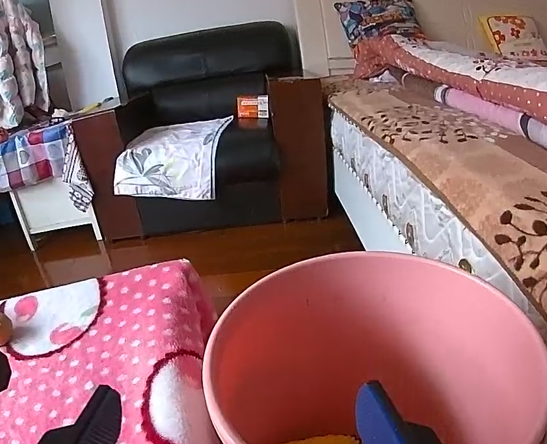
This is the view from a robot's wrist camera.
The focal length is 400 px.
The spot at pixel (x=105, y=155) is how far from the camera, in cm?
139.9 cm

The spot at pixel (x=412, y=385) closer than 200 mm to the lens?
no

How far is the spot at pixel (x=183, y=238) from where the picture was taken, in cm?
155.4 cm

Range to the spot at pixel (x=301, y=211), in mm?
1538 mm

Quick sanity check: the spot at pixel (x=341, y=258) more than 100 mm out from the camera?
yes

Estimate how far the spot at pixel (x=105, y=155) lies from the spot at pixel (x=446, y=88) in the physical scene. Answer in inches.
46.6 in

